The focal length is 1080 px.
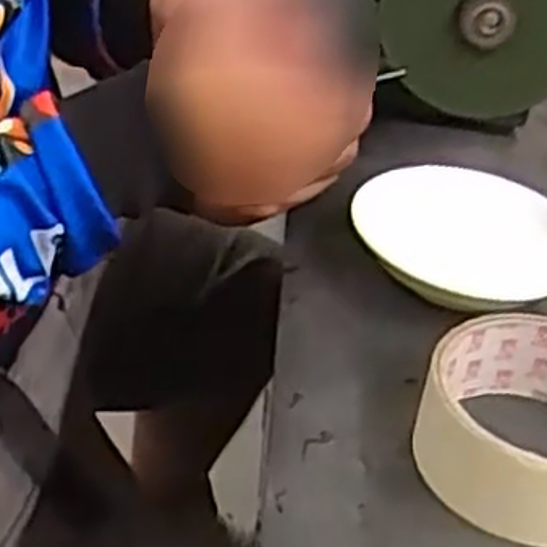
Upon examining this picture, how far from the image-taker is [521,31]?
53.3 cm

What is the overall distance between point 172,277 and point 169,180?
333 mm

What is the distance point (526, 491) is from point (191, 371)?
0.646 m

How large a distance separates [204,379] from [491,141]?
449mm

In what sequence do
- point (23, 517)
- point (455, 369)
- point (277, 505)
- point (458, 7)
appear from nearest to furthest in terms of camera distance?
point (277, 505), point (455, 369), point (458, 7), point (23, 517)

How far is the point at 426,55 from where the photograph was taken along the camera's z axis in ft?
1.770

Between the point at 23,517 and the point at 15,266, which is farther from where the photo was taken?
the point at 23,517

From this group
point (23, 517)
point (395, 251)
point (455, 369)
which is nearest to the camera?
point (455, 369)

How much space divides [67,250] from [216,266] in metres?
0.399

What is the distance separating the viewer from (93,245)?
1.648 ft

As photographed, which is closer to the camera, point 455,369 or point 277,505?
point 277,505

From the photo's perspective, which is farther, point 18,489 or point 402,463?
point 18,489

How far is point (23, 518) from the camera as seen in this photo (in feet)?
2.013

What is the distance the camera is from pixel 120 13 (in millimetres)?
635

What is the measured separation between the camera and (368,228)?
1.537 ft

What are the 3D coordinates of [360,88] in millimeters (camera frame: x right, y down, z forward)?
(44, -94, 555)

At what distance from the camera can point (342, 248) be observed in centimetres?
49.0

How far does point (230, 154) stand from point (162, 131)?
0.038 meters

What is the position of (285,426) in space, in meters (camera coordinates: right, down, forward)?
(0.005, 0.058, 0.406)

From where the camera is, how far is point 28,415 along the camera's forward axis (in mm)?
650

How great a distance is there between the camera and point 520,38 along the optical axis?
53.5 centimetres

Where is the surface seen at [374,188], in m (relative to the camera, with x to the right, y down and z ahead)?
(0.047, -0.039, 0.499)

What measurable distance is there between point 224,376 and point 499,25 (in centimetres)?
53.6
